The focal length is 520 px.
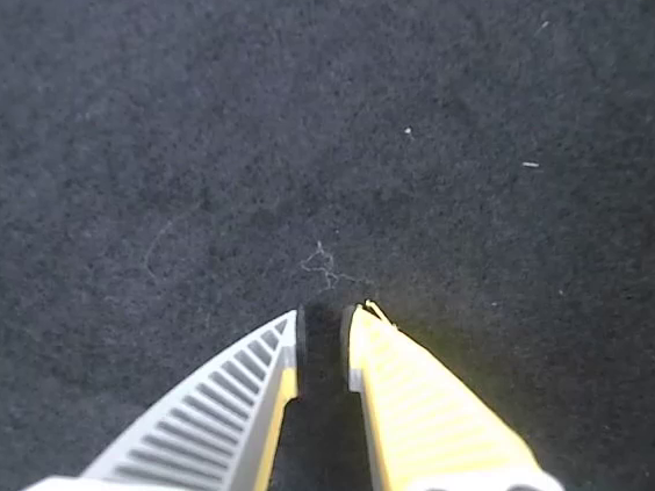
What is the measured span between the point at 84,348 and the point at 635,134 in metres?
0.14

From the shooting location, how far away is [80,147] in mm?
127

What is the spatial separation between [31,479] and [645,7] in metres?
0.19

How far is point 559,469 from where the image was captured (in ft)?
0.42

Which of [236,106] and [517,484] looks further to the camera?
[236,106]

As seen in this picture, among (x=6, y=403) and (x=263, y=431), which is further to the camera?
(x=6, y=403)

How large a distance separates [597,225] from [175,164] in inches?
3.95

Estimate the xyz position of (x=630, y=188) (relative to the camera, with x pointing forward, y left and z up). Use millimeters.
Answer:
(120, -70, 13)

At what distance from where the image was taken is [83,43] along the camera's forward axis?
0.407 ft

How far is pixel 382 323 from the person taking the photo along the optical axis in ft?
0.39

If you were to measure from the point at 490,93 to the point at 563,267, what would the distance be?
4.4 centimetres

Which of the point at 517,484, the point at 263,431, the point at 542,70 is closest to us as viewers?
the point at 517,484

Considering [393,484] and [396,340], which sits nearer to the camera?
[393,484]

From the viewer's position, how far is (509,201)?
0.12 m

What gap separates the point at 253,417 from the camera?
93 millimetres

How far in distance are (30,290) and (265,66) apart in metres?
0.08

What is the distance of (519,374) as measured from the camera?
127mm

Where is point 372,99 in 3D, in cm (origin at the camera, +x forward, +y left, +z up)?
(12.1, -1.0, 3.4)

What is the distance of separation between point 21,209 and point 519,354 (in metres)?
0.13

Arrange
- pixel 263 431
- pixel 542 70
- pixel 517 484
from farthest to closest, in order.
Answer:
1. pixel 542 70
2. pixel 263 431
3. pixel 517 484

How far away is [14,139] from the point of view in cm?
12.8

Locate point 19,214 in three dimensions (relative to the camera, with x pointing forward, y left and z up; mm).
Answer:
(130, 75, 8)

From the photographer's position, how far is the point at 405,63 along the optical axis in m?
0.12
